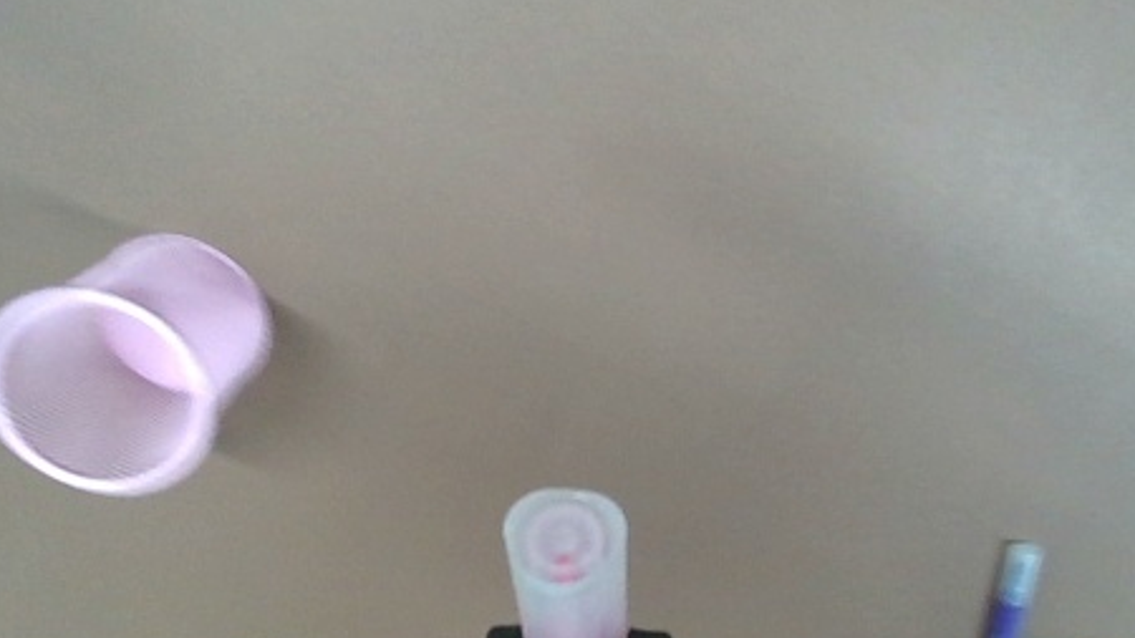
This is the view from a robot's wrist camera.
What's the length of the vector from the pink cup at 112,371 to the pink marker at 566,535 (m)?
0.428m
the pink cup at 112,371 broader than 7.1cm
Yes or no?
Yes
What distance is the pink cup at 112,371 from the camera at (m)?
0.471m
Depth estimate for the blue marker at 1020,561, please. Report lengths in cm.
56.1cm
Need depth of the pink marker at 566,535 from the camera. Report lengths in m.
0.121m
